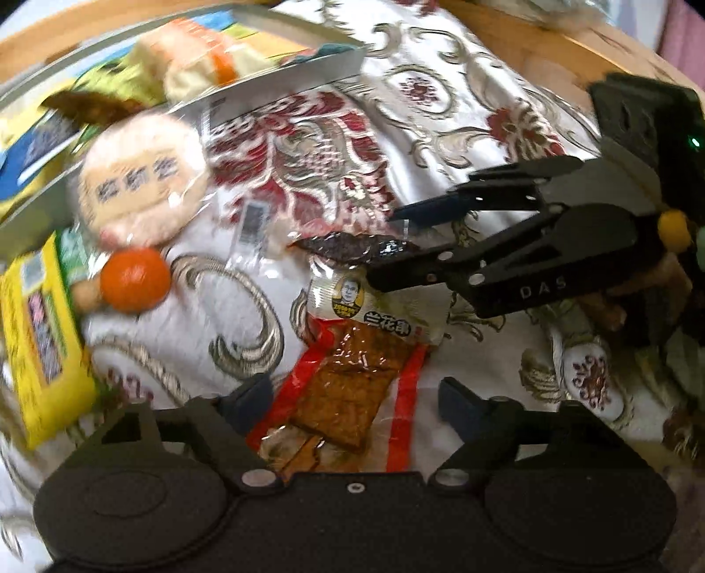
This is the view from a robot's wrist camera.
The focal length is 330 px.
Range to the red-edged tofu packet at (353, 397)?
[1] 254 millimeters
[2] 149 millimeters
[2]
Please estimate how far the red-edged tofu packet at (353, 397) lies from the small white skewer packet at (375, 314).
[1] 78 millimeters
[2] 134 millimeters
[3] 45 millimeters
[3]
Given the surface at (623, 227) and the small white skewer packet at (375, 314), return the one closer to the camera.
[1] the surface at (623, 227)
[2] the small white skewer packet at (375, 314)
[1]
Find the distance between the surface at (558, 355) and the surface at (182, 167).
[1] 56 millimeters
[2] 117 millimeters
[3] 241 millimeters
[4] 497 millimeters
[3]
